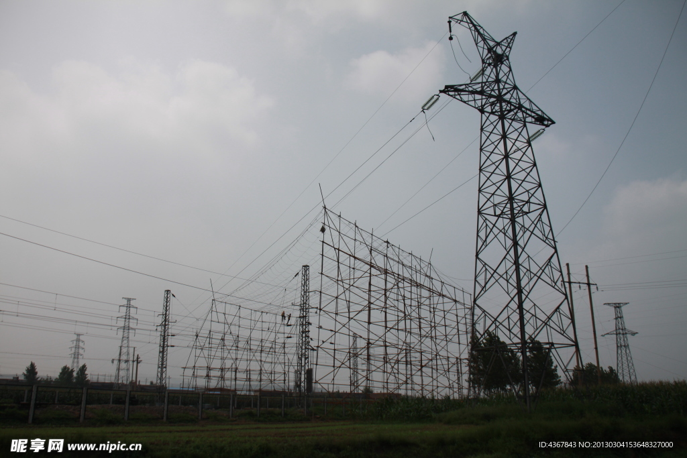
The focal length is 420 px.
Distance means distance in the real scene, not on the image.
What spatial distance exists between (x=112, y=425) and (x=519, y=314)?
651 inches

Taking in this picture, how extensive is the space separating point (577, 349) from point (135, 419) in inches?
738

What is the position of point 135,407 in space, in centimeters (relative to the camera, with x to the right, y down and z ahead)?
(-1050, 902, 2111)

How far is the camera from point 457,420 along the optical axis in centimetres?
1689

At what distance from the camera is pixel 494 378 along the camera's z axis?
33.8 m

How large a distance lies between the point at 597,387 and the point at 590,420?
24.7 ft

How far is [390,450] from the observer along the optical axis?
1199 centimetres

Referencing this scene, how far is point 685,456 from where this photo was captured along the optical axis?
443 inches

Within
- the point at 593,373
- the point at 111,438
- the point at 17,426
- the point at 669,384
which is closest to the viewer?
the point at 111,438

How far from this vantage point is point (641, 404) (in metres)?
16.3

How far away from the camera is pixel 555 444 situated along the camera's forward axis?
38.9 feet

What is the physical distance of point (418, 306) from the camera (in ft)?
101

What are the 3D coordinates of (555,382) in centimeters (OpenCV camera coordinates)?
(2031, 1474, 4006)

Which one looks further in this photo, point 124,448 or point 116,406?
point 116,406

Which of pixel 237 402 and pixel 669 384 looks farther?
pixel 237 402

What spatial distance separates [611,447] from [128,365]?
5223 cm

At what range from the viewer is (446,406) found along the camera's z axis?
2345 centimetres

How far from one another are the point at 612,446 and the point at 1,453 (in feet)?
50.2

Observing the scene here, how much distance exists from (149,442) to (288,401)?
81.9 feet

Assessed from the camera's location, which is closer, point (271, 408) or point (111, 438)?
point (111, 438)

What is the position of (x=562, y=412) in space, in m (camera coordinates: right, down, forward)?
(7.52, 6.31, 14.34)

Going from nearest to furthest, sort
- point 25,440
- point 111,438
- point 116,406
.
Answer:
point 25,440 → point 111,438 → point 116,406

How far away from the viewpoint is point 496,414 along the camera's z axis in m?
15.2
